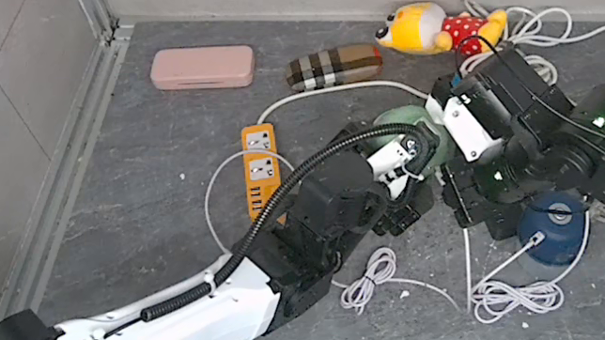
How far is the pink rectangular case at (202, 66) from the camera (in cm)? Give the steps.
Opposite edges: (150, 66), (253, 66)
Physical size ≈ 17.0 cm
Apparent size = 253 - 150 = 103 px
Focal length ≈ 680 px
Depth = focal length · physical size / apparent size = 680 · 17.0 / 103 = 112.2 cm
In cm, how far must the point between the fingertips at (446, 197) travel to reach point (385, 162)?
8.5
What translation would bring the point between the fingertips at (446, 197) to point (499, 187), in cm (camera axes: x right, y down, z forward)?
4.1, -3.1, -12.5
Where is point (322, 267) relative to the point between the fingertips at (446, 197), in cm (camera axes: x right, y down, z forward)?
-12.4, 4.5, -11.7
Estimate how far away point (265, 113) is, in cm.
109.9
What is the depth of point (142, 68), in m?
1.163
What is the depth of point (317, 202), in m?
0.616
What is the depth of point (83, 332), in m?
0.469
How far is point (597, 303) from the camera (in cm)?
90.6
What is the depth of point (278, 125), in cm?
109.2
